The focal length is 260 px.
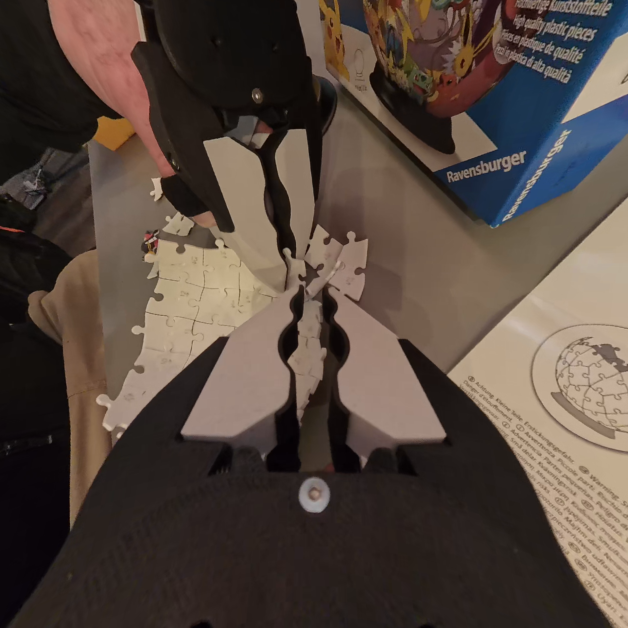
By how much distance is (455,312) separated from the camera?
0.462ft

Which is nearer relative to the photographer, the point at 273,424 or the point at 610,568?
the point at 273,424

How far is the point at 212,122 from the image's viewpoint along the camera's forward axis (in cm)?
11.7

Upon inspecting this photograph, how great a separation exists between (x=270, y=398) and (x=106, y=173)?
474 millimetres

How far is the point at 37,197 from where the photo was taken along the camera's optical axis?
2.282 metres

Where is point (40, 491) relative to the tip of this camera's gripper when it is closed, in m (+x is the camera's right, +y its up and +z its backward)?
(-0.225, -0.160, -0.064)

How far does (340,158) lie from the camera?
0.658ft

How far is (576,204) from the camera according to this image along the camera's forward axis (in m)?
0.129

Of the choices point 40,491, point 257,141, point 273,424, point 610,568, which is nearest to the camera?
point 273,424

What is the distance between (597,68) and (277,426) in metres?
0.131

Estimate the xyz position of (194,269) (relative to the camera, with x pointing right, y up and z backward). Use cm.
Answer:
(-8.4, 3.1, -18.4)

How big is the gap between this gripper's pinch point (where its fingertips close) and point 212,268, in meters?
0.081

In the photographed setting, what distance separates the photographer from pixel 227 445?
62 millimetres

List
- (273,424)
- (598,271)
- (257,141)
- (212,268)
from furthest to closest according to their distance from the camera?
(212,268)
(257,141)
(598,271)
(273,424)

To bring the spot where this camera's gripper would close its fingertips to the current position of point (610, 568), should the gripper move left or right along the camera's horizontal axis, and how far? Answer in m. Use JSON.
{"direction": "right", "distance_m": 0.108}

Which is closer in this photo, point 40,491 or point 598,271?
point 598,271

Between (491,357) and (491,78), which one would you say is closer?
(491,78)

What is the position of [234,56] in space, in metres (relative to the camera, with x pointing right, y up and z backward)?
(-0.034, 0.110, -0.112)

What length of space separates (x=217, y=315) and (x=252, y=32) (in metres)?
0.146

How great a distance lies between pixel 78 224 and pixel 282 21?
8.237ft

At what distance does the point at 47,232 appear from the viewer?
2.074m

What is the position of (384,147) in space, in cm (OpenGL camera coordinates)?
(5.0, 11.8, -18.6)

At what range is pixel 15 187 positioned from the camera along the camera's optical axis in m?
2.368

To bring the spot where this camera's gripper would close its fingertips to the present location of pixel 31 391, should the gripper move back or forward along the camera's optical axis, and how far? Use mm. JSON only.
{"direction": "forward", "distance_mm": 93}

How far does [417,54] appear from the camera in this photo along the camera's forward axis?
123 millimetres

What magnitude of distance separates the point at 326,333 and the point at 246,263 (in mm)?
66

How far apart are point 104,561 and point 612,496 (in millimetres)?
160
